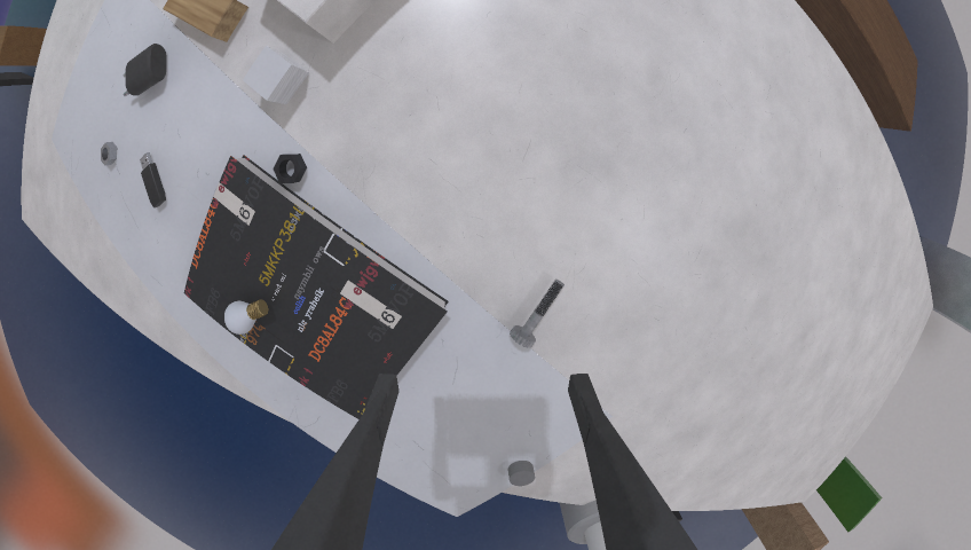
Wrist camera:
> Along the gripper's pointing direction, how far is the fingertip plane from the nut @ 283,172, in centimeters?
11 centimeters.
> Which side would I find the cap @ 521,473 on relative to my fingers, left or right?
Should be right.
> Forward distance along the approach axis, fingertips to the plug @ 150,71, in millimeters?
Around 96 millimeters forward.
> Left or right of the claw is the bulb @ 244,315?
The bulb @ 244,315? left.
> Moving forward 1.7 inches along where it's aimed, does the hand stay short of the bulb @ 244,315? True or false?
true
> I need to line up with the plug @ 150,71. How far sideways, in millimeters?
Maybe 258 millimeters left.
